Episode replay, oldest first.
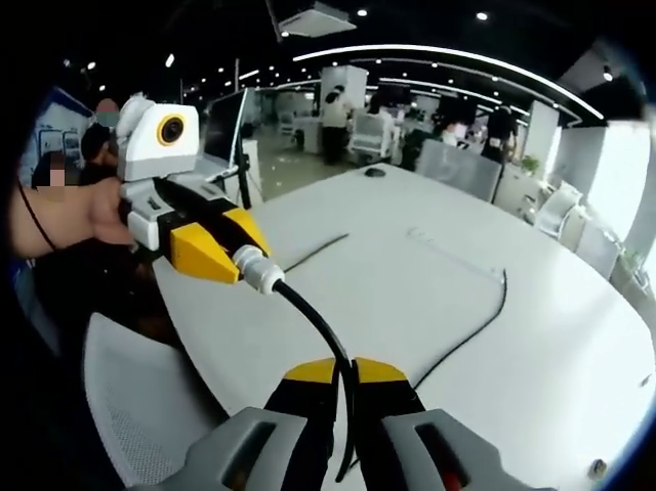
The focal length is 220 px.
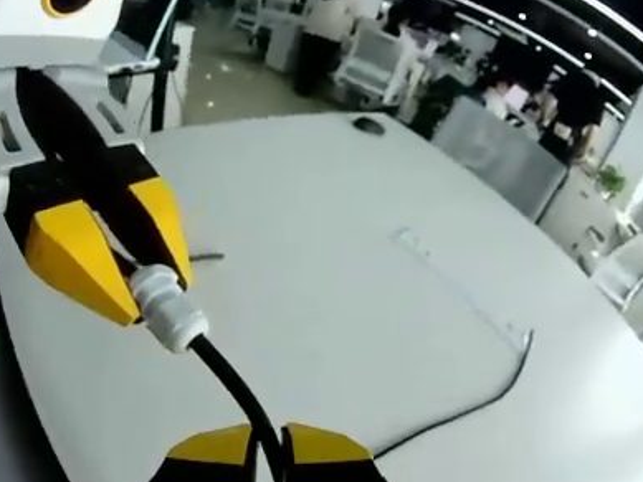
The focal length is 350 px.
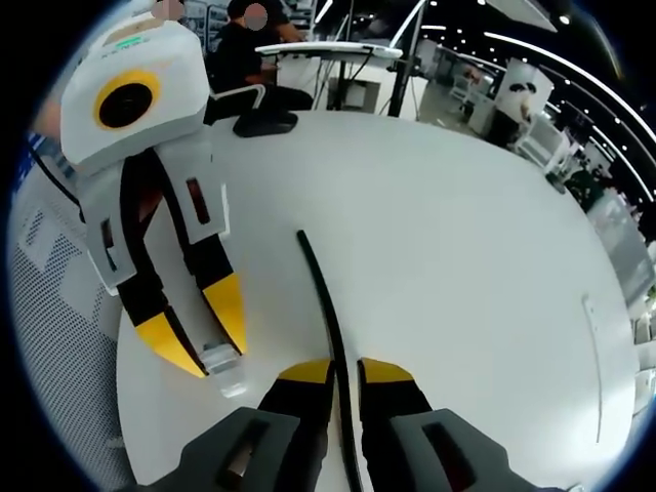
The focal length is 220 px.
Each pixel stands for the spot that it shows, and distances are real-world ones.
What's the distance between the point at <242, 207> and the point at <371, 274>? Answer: Best guess: 13.1 centimetres.
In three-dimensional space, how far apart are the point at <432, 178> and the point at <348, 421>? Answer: I get 27.4 centimetres.
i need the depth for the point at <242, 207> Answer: Roughly 18.5 centimetres.
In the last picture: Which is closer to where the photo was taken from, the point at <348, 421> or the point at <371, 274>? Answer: The point at <348, 421> is closest.
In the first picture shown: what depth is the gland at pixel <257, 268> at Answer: Depth: 10.3 centimetres.
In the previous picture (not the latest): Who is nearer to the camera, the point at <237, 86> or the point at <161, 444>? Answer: That would be the point at <161, 444>.
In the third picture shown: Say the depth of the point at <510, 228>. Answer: 22.2 centimetres or so.
